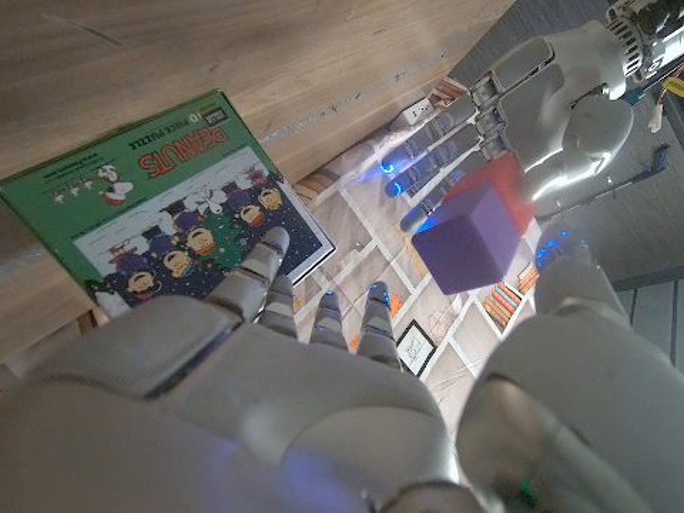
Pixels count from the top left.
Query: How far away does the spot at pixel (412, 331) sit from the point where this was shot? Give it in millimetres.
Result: 741 mm.
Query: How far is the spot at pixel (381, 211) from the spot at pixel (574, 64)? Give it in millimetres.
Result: Estimated: 562 mm.
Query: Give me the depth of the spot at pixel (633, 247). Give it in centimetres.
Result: Around 168.1 cm.
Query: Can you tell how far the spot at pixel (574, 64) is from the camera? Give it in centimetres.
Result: It's about 23.5 cm away.
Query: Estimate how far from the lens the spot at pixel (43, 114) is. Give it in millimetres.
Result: That's 195 mm.
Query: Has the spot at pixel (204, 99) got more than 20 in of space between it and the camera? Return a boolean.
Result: False
